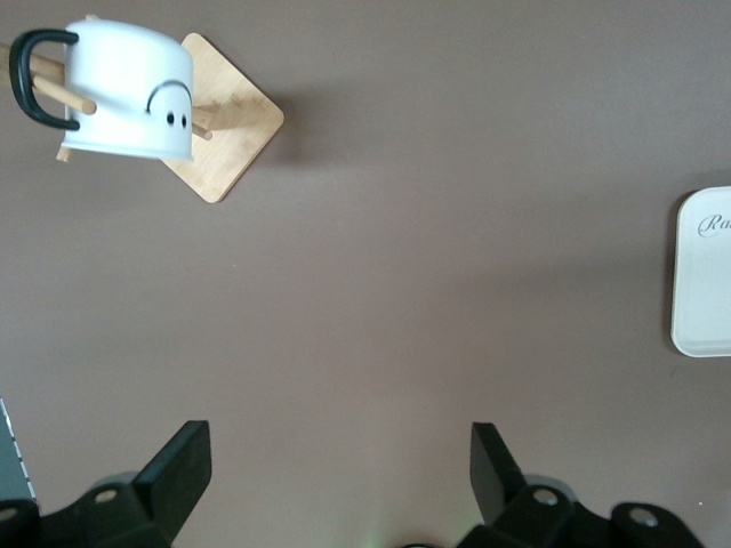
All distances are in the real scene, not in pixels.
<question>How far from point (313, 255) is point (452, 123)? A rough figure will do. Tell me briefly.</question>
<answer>Around 10 inches, point to point.</answer>
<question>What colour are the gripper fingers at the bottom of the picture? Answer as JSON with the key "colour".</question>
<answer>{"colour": "black"}</answer>
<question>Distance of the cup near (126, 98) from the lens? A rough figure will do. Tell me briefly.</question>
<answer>Looks like 12 inches.</answer>
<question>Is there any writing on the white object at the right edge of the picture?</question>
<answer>Yes, there is some writing on it, partly cut off by the edge of the picture.</answer>
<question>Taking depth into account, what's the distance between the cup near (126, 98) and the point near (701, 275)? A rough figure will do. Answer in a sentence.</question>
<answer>I get 26 inches.</answer>
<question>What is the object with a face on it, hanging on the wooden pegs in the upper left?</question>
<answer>A mug</answer>
